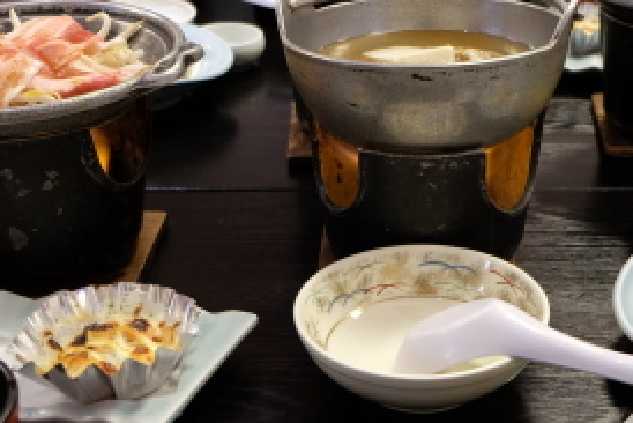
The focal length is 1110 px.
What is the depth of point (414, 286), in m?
0.605
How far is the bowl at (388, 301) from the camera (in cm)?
62.8
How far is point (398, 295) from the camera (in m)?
0.605
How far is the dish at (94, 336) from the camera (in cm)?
60.8
